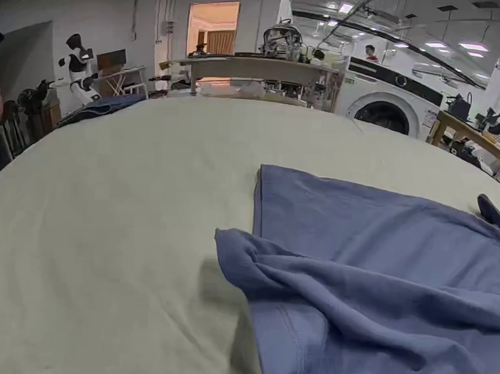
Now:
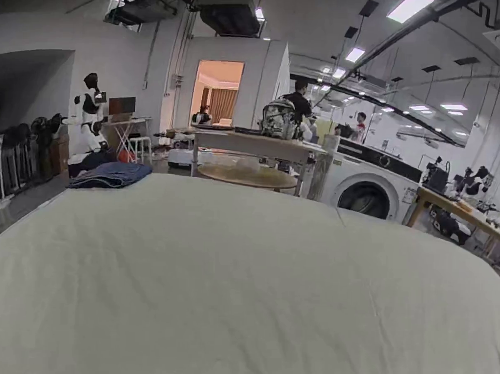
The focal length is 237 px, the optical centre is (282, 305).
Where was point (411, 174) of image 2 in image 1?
[431, 97]
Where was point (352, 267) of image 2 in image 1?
[375, 161]
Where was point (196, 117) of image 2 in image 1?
[192, 54]
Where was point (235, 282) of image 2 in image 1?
[234, 161]
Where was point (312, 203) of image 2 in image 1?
[326, 114]
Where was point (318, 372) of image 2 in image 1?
[346, 250]
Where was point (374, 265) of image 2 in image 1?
[400, 164]
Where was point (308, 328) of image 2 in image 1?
[328, 204]
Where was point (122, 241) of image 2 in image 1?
[107, 147]
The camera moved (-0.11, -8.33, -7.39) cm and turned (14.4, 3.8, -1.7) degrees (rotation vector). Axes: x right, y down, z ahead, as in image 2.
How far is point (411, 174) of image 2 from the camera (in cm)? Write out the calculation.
Same point in image 1: (431, 97)
Lens distortion: too large to triangulate
Estimated depth ≈ 117.6 cm
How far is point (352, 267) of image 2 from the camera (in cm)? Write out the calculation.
Same point in image 1: (375, 161)
Lens distortion: too large to triangulate
Estimated depth ≈ 52.5 cm
